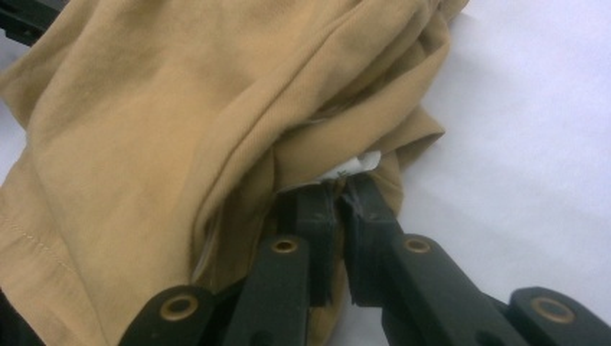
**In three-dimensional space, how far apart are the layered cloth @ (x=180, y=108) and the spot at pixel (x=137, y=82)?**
2.4 cm

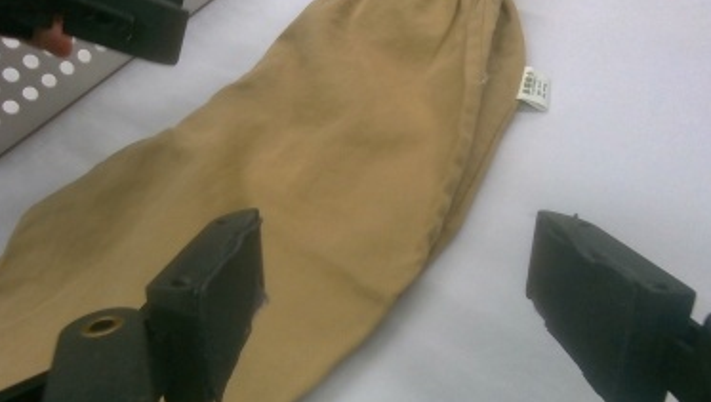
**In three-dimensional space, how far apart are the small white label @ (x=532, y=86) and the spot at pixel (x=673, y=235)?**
10.4 cm

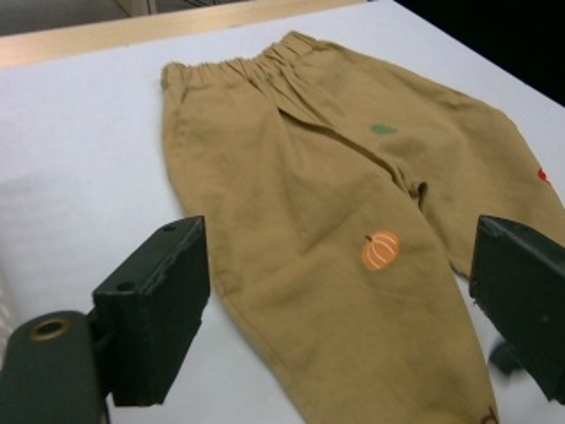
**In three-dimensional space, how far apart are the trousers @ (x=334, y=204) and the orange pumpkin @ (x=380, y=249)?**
4.7 cm

